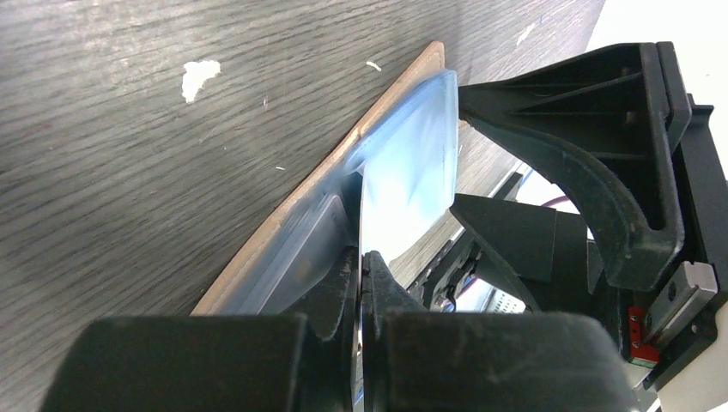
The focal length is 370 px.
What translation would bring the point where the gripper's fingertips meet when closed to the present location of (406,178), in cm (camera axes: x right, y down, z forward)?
(2.1, -3.1, 1.5)

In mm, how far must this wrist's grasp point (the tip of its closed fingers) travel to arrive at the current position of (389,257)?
45

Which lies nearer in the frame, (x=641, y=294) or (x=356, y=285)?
(x=356, y=285)

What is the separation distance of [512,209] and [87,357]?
0.736 ft

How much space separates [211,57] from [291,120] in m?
0.030

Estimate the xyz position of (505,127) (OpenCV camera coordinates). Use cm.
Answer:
(5.5, -3.2, 14.5)

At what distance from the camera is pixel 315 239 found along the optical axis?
0.129 metres

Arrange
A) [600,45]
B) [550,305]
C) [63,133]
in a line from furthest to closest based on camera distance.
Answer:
1. [600,45]
2. [550,305]
3. [63,133]

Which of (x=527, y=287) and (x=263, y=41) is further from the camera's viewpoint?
(x=527, y=287)

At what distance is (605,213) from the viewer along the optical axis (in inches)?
4.08

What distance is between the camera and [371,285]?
9.8 cm

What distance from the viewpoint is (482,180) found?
0.316m

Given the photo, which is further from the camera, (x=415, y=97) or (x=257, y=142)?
(x=415, y=97)

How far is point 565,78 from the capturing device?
0.507 ft

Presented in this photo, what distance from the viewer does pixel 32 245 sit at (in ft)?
0.219

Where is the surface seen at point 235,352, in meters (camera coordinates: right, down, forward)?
(-0.011, 0.012, 0.032)

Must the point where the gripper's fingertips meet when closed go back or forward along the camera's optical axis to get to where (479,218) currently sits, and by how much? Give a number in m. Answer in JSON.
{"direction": "forward", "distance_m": 0.074}

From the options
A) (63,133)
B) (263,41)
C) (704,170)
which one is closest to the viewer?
(63,133)

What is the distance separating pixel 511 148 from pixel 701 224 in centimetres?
6.4

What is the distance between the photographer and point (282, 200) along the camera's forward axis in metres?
0.117

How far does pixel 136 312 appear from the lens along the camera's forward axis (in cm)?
9.1

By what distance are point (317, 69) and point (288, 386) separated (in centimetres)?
9.2

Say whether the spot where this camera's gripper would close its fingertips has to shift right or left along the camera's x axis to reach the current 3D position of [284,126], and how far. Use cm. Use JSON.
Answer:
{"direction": "left", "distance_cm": 2.0}

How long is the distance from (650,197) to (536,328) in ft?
0.302

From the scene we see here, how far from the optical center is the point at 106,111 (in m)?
0.067

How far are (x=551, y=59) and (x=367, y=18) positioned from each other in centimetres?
29.1

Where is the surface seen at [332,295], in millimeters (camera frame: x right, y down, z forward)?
(-8, 21, 91)
